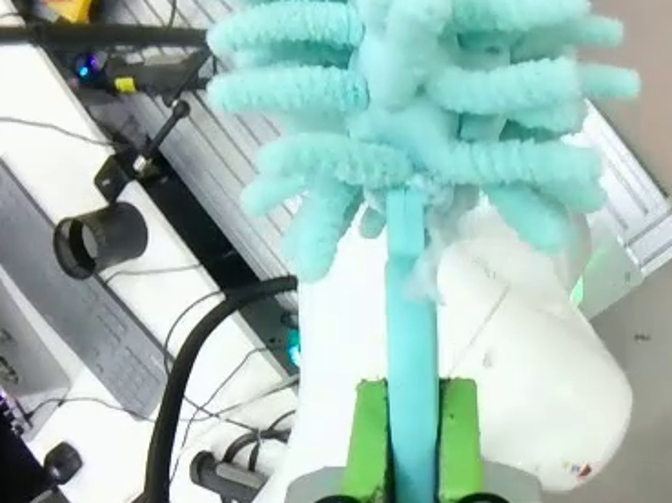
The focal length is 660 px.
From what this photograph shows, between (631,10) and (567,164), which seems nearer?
(567,164)

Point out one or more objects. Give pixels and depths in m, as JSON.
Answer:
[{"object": "fluffy teal duster", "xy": [407, 20], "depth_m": 0.087}]

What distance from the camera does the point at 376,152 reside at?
0.335 ft

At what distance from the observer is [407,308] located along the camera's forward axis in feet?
0.375

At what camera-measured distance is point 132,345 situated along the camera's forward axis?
91.0 cm

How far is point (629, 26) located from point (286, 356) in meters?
0.576

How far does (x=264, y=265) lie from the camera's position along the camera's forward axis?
0.918m

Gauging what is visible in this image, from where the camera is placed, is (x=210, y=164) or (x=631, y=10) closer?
(x=631, y=10)

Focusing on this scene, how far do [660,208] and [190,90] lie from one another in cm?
62.8

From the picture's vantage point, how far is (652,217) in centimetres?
69.2

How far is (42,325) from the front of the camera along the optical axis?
99.4 centimetres

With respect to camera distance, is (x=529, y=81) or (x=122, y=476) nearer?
(x=529, y=81)

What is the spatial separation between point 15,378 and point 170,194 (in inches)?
13.58

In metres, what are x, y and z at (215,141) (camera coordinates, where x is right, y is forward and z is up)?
(-0.168, 0.901, 0.153)

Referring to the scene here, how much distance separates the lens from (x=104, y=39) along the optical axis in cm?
56.8

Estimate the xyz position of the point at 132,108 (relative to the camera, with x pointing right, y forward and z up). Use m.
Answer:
(-0.303, 0.929, 0.210)

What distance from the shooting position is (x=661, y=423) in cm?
142.6

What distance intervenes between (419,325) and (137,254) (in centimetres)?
80.2
